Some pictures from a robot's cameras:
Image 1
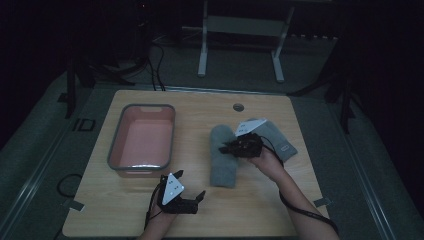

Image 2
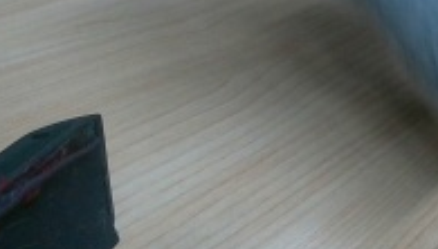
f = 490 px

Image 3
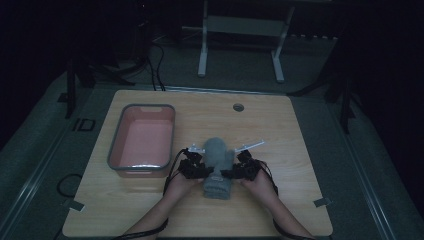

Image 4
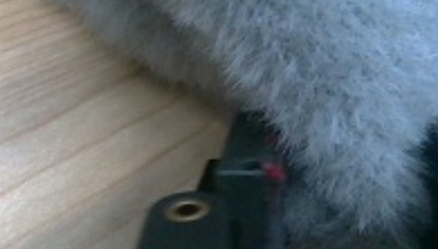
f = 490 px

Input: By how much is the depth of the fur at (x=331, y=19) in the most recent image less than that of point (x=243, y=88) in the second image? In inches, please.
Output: 5.7 inches
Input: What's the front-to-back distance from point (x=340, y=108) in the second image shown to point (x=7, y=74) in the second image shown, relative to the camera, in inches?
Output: About 1.6 inches
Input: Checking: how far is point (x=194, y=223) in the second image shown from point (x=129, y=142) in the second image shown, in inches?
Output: About 2.0 inches
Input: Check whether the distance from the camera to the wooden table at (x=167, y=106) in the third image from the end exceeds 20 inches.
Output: No
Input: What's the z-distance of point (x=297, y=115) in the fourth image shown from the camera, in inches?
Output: About 3.2 inches
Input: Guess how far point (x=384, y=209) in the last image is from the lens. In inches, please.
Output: About 3.1 inches
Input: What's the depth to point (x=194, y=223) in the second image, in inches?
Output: About 6.4 inches
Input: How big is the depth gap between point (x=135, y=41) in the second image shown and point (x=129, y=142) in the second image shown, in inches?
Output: About 2.5 inches
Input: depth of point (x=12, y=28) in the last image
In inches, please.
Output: About 4.5 inches
